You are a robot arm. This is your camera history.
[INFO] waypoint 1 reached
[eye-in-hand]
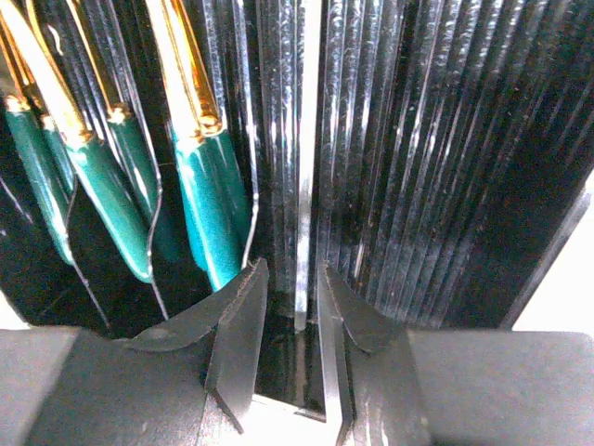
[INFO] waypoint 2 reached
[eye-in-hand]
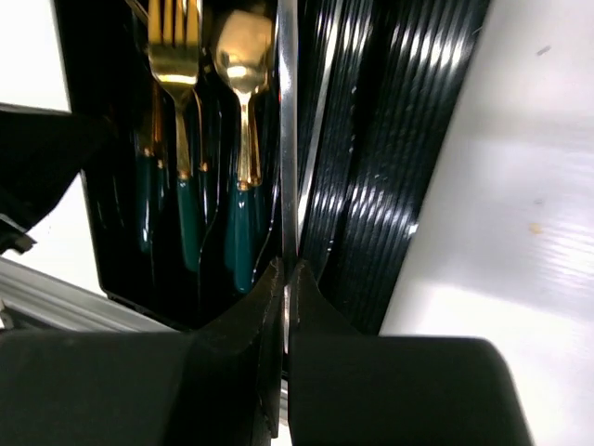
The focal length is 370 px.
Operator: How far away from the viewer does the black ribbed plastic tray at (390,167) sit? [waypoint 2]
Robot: It's 199 millimetres away.
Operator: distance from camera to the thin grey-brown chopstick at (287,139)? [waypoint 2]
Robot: Around 115 millimetres.
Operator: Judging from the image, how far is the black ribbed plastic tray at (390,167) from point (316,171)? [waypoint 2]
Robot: Roughly 46 millimetres.
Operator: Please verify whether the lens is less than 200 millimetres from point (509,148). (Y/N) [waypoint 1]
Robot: Y
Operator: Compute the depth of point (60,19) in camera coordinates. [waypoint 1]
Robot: It's 122 millimetres away.
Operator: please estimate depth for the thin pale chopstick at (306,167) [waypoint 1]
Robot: Looks like 134 millimetres.
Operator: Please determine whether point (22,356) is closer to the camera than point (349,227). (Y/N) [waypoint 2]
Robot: Y
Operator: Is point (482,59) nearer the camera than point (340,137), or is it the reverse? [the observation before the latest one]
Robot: I'd say point (482,59).
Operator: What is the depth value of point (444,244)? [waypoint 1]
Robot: I'd say 141 millimetres.
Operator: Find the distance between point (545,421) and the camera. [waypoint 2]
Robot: 245 millimetres or so.
